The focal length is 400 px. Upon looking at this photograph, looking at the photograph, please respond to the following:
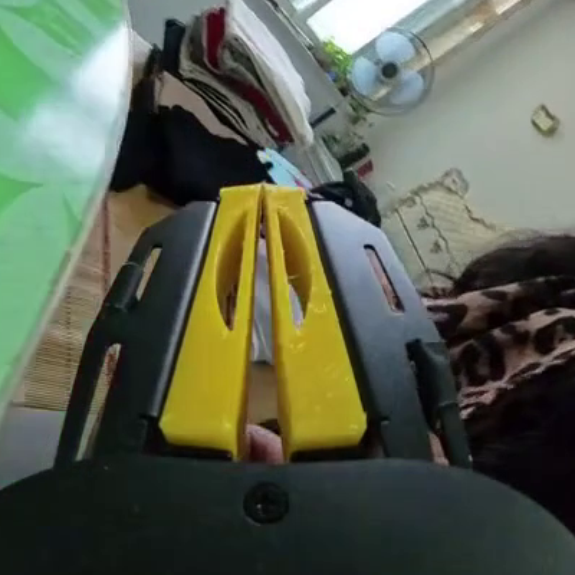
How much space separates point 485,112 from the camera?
229.3 centimetres

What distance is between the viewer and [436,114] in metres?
2.49

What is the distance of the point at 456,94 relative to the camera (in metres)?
2.44

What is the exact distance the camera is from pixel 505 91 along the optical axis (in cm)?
223.0

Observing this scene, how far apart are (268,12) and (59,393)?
214.1cm

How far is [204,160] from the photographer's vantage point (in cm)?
81.6

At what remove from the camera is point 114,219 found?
57.9 cm

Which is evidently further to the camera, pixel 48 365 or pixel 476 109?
pixel 476 109

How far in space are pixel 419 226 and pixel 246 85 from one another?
1540 mm

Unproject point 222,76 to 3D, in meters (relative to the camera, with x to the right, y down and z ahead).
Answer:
(-0.158, -0.515, 0.901)

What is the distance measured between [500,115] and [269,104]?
1973 millimetres

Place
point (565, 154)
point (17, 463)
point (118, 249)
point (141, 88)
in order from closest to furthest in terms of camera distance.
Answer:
point (17, 463)
point (118, 249)
point (141, 88)
point (565, 154)

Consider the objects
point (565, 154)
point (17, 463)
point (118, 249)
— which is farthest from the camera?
point (565, 154)

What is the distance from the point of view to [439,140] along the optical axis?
244.4cm

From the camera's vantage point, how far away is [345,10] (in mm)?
2191

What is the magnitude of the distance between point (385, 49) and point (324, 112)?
52.9 cm

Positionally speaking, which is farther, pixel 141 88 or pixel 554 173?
pixel 554 173

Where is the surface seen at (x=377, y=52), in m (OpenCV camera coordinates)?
(0.503, -1.205, 1.870)

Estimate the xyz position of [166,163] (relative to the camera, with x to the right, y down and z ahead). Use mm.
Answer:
(-231, -231, 722)

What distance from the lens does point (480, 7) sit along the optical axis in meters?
2.27

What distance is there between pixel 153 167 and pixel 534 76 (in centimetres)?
259.5

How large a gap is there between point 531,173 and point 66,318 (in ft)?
7.88
